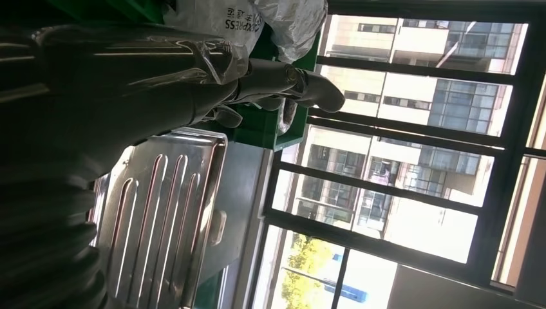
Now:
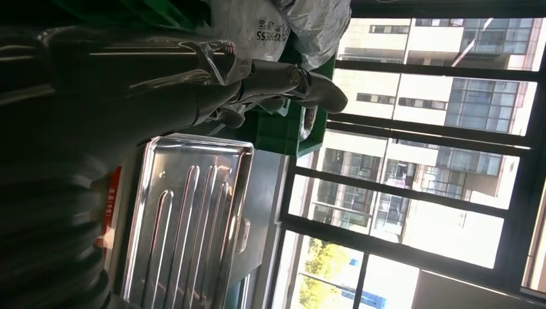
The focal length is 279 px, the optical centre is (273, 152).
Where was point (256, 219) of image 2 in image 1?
[234, 211]
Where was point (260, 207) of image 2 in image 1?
[238, 200]
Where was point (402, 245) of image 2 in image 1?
[383, 241]
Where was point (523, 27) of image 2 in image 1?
[504, 32]
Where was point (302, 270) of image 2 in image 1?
[285, 264]
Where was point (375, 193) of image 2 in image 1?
[358, 189]
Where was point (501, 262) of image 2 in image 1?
[474, 258]
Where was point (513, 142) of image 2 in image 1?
[490, 143]
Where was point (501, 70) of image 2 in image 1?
[482, 73]
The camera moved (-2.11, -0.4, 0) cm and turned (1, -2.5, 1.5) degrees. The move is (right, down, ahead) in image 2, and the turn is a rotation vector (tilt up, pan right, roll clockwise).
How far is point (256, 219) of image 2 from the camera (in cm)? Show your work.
Match in image 1: (234, 211)
Lens distortion: small
With the camera's turn undone = (234, 211) rotated by (-1, 2.5, -1.5) degrees = (248, 217)
Parallax in x = 248 − 256 = -8 px, too small to triangulate
Estimated depth ≈ 69.0 cm
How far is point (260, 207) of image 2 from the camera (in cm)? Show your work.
Match in image 1: (238, 200)
Lens distortion: small
With the camera's turn undone = (238, 200) rotated by (-1, 2.5, -1.5) degrees = (252, 206)
Parallax in x = 252 − 260 = -8 px, too small to triangulate
Estimated depth ≈ 70.6 cm
